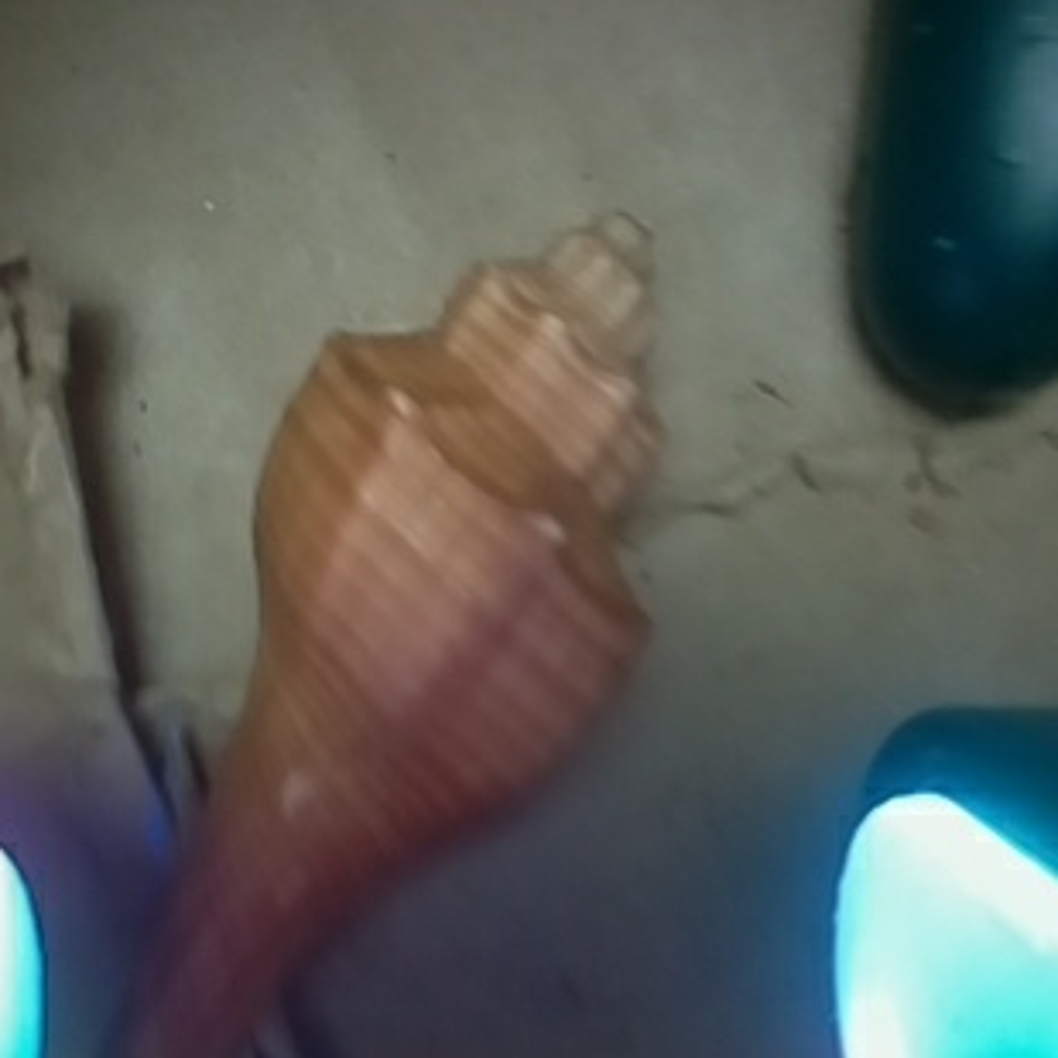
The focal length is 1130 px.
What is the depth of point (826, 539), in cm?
10.7
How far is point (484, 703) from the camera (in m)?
0.09
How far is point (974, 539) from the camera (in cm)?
10.8
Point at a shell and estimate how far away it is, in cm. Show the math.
Position in the image: (450, 618)
Edges: (253, 667), (572, 746)
Size in the image = sqrt((572 - 253)^2 + (746 - 667)^2) = 329 px
Real size: about 2.6 cm
Depth = focal length * real size / size in the image = 1130 * 2.6 / 329 = 8.9 cm
